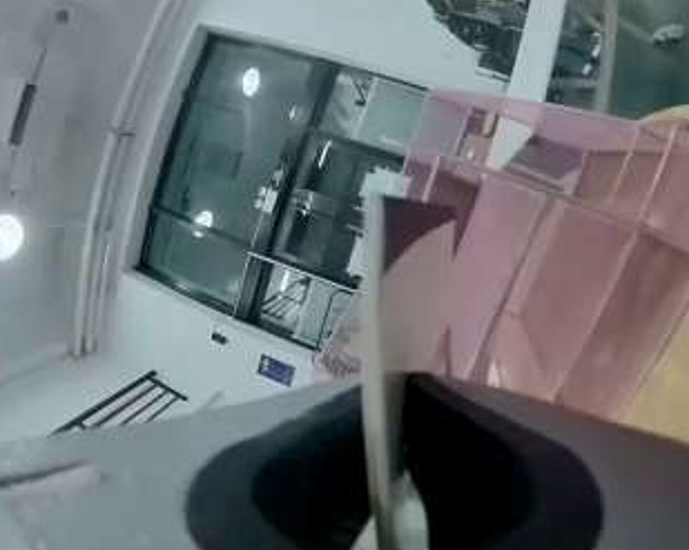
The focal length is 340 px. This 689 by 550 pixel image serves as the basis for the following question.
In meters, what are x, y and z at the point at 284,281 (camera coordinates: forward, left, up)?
(4.159, 0.729, -0.087)

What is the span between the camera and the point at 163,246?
176.08 inches

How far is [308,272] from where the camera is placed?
4.034m

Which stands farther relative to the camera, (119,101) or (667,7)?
(119,101)

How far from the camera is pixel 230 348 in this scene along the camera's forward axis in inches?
161.49

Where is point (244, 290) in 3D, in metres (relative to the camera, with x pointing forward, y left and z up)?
(4.228, 1.239, -0.207)

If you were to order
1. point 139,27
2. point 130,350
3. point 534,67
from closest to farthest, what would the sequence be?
point 534,67
point 139,27
point 130,350

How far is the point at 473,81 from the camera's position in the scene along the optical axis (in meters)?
3.011

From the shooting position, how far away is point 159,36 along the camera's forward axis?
11.036 ft

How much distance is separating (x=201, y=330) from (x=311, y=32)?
148.43 inches

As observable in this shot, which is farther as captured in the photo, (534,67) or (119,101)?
(119,101)

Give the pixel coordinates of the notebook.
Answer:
(389, 283)

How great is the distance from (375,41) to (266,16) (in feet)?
4.646

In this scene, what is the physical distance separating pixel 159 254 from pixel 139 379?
5.420 feet

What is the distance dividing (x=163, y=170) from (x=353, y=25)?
10.186 ft

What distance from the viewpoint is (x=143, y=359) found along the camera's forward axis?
4.434 metres

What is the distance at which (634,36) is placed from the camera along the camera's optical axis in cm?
109.0

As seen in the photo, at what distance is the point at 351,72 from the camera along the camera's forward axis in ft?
11.559
